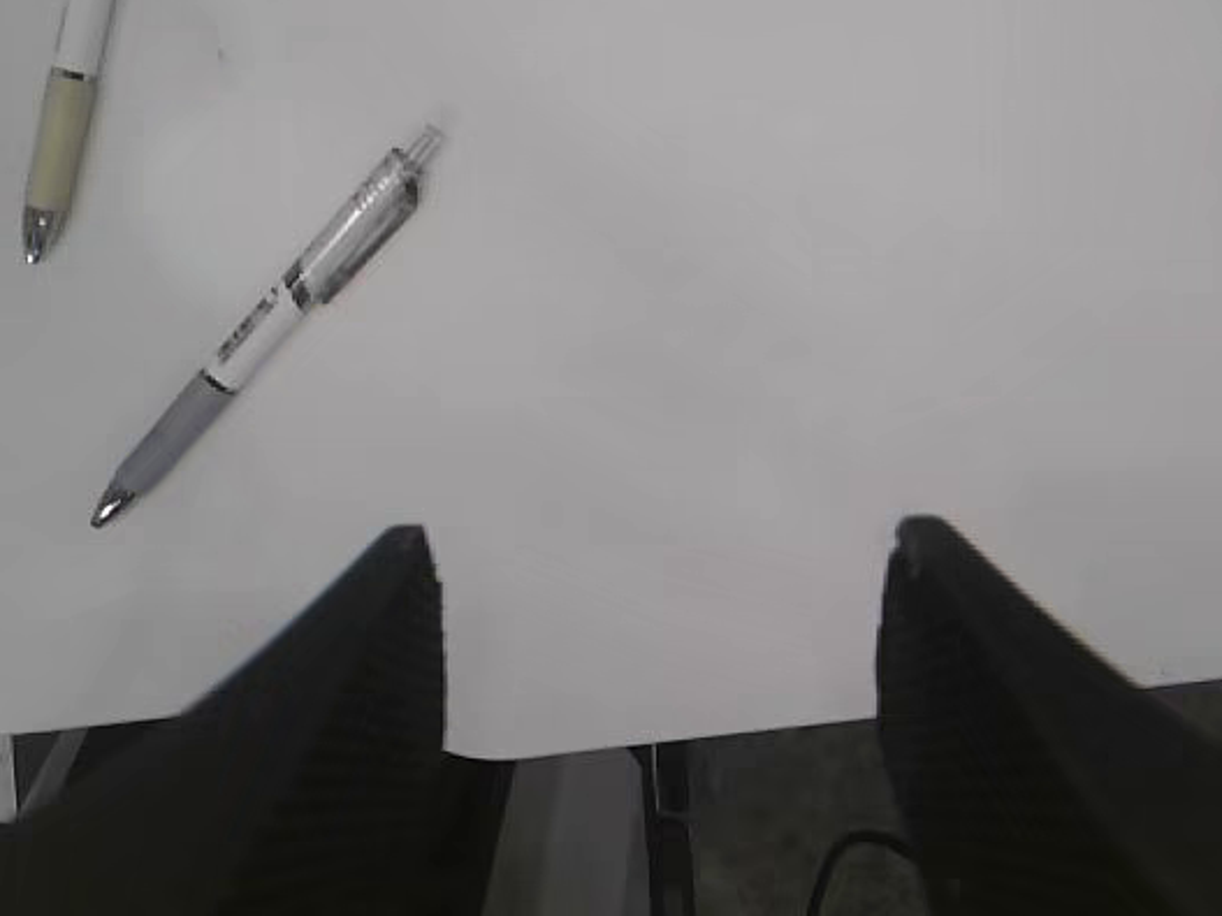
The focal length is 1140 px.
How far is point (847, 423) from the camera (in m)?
0.342
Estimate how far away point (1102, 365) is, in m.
0.343
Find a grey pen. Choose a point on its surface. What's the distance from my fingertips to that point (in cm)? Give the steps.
Where the fingertips would meet: pixel (656, 554), depth ~ 12.1 cm
Grey pen: pixel (270, 325), depth ~ 32.7 cm
Ahead = object depth - fingertip depth = 32.7 - 12.1 = 20.6 cm
Right of the fingertips ~ -11.3 cm
Down from the fingertips ~ -2.2 cm
Straight-line distance = sqrt(ahead**2 + right**2 + down**2) = sqrt(20.6**2 + (-11.3)**2 + (-2.2)**2) = 23.6 cm
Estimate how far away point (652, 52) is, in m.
0.336
